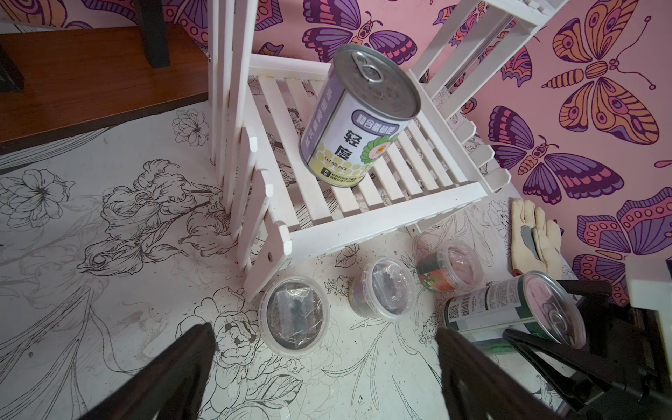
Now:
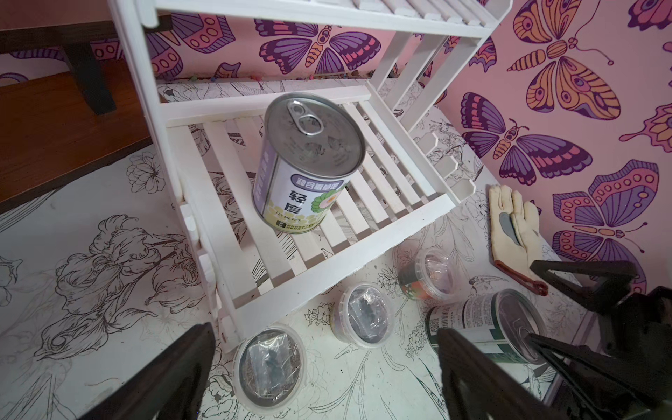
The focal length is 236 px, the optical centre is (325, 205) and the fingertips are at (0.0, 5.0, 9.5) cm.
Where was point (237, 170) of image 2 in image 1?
[287, 122]
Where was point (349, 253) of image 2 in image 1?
[385, 212]
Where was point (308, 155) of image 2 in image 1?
[370, 97]
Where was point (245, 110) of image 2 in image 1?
[297, 72]
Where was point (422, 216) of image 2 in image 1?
[456, 196]
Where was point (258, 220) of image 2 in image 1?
[303, 168]
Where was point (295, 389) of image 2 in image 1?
[314, 344]
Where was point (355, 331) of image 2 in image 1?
[377, 299]
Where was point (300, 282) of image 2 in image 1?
[341, 226]
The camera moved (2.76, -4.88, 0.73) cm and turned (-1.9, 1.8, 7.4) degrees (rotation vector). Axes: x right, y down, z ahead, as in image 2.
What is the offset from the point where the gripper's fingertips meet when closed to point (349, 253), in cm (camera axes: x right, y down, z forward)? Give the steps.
In image 1: (385, 212)
Lens distortion: small
With the camera's turn undone = (385, 212) rotated by (1.9, -1.8, -7.4) degrees = (377, 197)
Parallax in y = 197 - 253 = -56 px
Pixels from centre = 197 - 205 = -8 px
Depth = (focal length × move down - pixels from centre × move ahead) / parallax = (236 × (-4.88) - (-8) × 0.73) / (-56) = (-1151.68 - (-5.84)) / (-56) = -1145.84 / (-56) = 20.5 cm
Right of the camera ≈ 2.1 cm
Down from the camera ≈ 3.9 cm
Offset = (right, down, depth) - fingertips = (2.1, 3.9, 20.5) - (0.0, 5.0, 9.5) = (2.1, -1.1, 11.0) cm
Between the fingers? no
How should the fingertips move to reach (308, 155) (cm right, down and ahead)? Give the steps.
In image 1: (370, 97)
Lens distortion: small
With the camera's turn undone = (370, 97) rotated by (1.9, -1.8, -7.4) degrees = (348, 83)
Parallax in y = 83 - 155 = -72 px
Pixels from centre = 83 - 205 = -122 px
Depth = (focal length × move down - pixels from centre × move ahead) / parallax = (236 × (-4.88) - (-122) × 0.73) / (-72) = (-1151.68 - (-89.06)) / (-72) = -1062.62 / (-72) = 14.8 cm
Right of the camera ≈ -1.0 cm
Down from the camera ≈ -2.9 cm
Offset = (right, down, depth) - fingertips = (-1.0, -2.9, 14.8) - (0.0, 5.0, 9.5) = (-1.0, -7.9, 5.3) cm
Between the fingers? no
